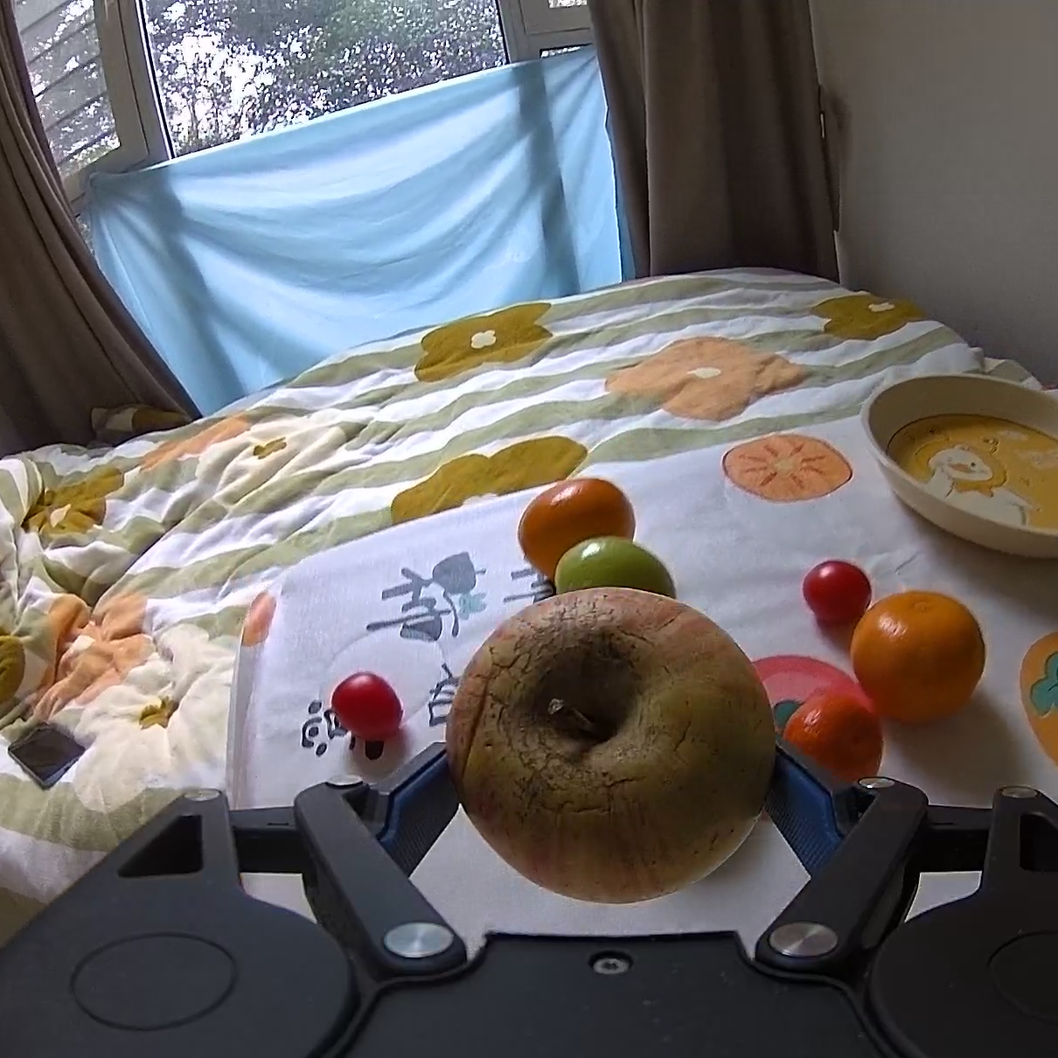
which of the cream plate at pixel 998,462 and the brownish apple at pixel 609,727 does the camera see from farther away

the cream plate

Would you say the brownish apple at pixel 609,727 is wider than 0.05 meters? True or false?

true

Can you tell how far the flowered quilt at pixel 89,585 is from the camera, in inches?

30.8 inches

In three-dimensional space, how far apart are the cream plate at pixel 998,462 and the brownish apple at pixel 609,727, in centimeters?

38.8 centimeters

